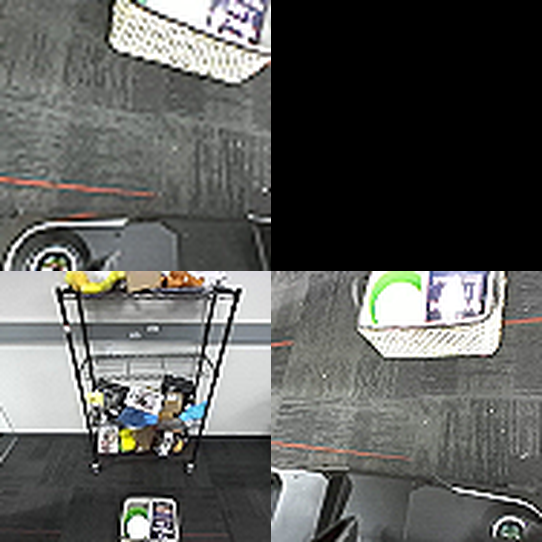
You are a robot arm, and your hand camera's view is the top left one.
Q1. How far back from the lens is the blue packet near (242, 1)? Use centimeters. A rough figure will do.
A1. 82 cm

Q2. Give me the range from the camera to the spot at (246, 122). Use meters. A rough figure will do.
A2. 0.94 m

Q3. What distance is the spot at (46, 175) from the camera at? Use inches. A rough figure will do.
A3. 29 in

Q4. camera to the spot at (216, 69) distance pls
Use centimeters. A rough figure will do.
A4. 88 cm

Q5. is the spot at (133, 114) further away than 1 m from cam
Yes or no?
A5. no

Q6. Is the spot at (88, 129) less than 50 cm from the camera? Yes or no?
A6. no

